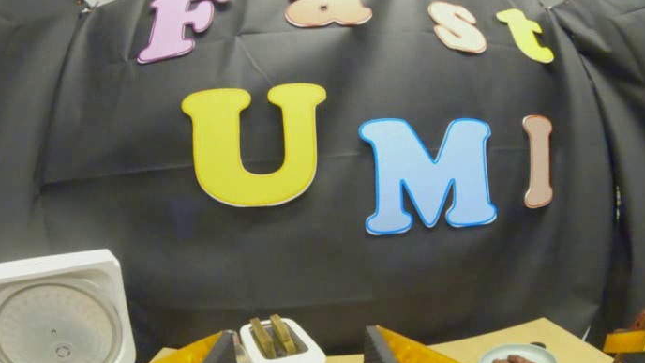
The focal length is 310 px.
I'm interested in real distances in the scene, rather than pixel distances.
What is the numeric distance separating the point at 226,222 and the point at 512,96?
0.939 metres

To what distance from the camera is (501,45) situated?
0.773m

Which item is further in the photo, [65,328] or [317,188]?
[317,188]

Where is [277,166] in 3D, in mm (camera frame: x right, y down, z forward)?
(-108, -42, 722)

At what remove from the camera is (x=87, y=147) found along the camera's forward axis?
2.213 ft

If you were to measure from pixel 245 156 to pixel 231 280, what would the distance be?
1.194 feet

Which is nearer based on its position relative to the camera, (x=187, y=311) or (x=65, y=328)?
(x=65, y=328)

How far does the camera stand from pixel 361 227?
72.5 cm

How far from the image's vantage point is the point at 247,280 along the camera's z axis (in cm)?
70.3

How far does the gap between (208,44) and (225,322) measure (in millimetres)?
883

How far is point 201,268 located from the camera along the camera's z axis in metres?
0.695

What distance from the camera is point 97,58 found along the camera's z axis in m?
0.695

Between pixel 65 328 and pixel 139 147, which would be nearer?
pixel 65 328

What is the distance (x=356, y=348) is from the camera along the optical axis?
2.334 ft

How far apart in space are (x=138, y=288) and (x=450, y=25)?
1299 millimetres

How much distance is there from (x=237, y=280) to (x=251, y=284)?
3.8cm

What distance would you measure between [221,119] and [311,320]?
25.07 inches

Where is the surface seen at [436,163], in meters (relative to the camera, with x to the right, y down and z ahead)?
(0.298, -0.057, 0.741)

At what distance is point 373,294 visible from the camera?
71.9 centimetres

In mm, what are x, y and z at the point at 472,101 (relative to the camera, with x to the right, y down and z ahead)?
(430, -266, 756)

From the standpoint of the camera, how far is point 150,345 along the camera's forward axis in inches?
26.44
